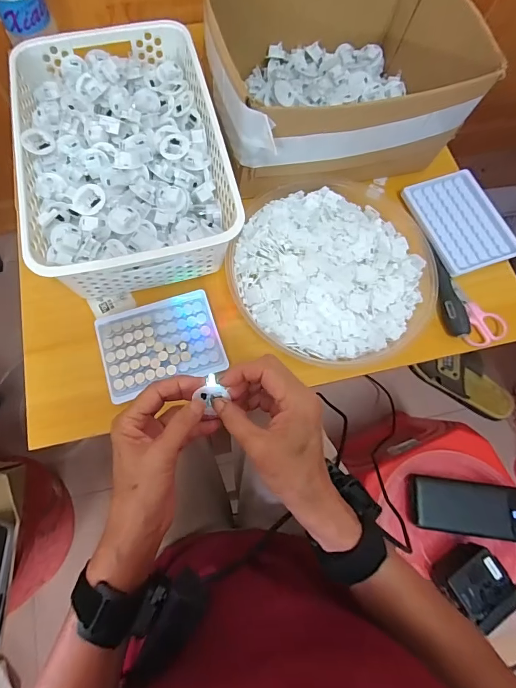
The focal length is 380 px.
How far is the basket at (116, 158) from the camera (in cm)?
44.4
